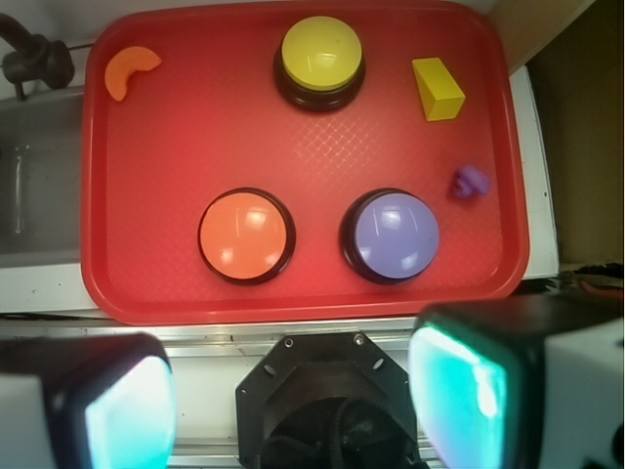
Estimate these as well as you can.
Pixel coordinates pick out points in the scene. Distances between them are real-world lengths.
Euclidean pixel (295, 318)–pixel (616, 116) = 336 millimeters
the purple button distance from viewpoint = 274 millimeters
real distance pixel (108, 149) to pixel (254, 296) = 210 millimeters
